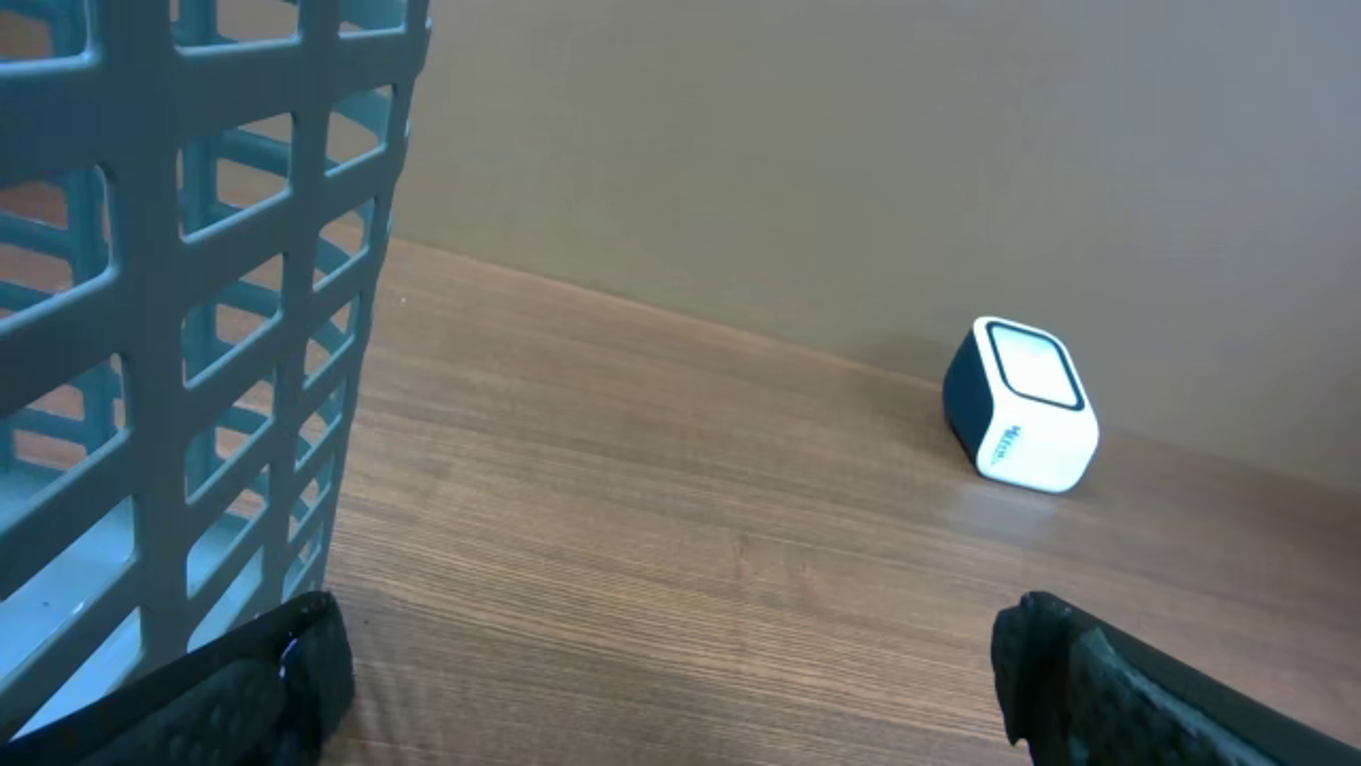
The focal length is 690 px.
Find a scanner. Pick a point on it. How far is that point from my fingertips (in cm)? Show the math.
Where the fingertips would meet: pixel (675, 629), depth ≈ 9.5 cm
Scanner: pixel (1021, 403), depth ≈ 50.4 cm
Forward = object depth - fingertip depth = 50.4 - 9.5 = 40.9 cm
Right of the fingertips ≈ 25.0 cm
Down from the fingertips ≈ -2.0 cm
Straight-line distance = √(forward² + right² + down²) = √(40.9² + 25.0² + (-2.0)²) = 48.0 cm
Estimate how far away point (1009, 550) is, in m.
0.45
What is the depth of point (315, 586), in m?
0.21
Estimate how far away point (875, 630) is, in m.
0.35
